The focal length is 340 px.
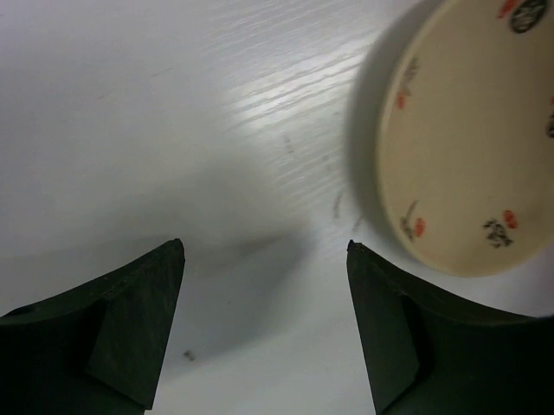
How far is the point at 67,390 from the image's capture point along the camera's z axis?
70mm

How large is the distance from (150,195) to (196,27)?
7.1 cm

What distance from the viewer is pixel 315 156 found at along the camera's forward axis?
16.1 centimetres

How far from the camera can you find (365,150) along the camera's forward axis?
16.7cm

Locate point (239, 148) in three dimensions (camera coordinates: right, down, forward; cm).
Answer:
(-1.8, -2.6, 15.0)

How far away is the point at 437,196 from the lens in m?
0.183

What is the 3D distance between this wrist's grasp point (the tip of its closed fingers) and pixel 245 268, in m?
0.023

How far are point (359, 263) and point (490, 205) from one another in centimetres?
11.9

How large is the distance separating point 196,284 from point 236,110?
83 millimetres

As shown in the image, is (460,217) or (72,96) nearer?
(72,96)

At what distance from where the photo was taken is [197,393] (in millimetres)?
177

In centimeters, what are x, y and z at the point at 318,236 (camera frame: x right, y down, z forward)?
(1.9, 1.5, 17.3)

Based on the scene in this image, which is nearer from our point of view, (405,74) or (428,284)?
(428,284)

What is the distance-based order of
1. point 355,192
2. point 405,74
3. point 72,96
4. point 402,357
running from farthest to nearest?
point 355,192 → point 405,74 → point 72,96 → point 402,357

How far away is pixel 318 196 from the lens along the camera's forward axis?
0.167m

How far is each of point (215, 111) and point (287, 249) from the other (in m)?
0.074

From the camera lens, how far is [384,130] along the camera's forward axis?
149 millimetres

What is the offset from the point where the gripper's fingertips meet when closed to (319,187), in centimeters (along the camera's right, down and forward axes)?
(2.6, -2.9, 1.7)

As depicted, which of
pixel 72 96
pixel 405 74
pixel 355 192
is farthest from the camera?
pixel 355 192

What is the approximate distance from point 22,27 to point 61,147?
0.042 metres

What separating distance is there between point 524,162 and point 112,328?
0.728 feet

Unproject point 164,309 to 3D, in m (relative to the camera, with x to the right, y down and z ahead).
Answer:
(-0.043, 0.038, 0.126)

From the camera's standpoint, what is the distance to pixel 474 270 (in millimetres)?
191

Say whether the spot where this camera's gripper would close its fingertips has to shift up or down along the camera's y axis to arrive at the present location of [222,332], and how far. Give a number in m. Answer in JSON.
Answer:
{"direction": "down", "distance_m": 0.045}

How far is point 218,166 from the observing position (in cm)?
14.9

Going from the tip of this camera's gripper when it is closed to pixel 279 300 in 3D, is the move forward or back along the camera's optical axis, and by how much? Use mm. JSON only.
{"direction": "forward", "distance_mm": 27}

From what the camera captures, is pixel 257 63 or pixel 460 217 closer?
pixel 257 63
